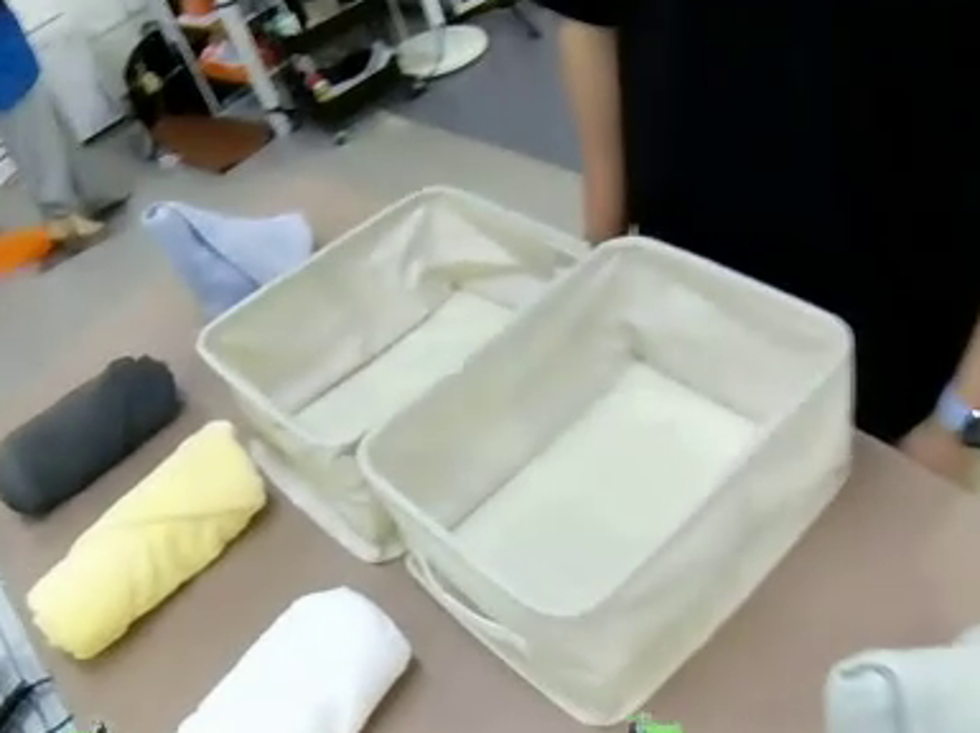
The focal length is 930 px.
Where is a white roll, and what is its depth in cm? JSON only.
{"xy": [299, 696], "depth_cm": 58.8}
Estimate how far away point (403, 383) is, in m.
0.840
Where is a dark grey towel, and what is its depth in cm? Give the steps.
Pixel: (118, 411)
Edge pixels: (62, 401), (108, 468)
Size in the image = √((108 − 62)² + (468 − 401)²) = 81 px
Actual size ≈ 8.1 cm
Depth = focal length × actual size ÷ size in the image = 930 × 8.1 ÷ 81 = 93.0 cm
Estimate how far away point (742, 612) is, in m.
0.593
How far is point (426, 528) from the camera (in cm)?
56.3
